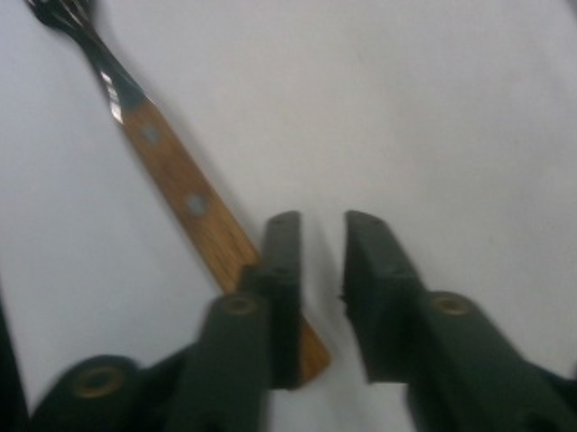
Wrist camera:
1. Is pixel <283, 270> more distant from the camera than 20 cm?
no
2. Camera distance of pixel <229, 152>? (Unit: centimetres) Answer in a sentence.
Pixel <229, 152> is at a depth of 13.4 cm.
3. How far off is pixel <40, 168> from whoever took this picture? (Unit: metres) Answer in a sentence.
Seen from the camera, pixel <40, 168> lies at a depth of 0.133 m.
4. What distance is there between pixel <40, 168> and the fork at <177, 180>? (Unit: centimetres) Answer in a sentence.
The distance separating pixel <40, 168> and the fork at <177, 180> is roughly 5.2 cm.
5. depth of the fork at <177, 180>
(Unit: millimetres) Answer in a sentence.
The fork at <177, 180> sits 121 mm from the camera.
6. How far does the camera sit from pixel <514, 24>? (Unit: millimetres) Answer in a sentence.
Measured from the camera, pixel <514, 24> is 141 mm away.
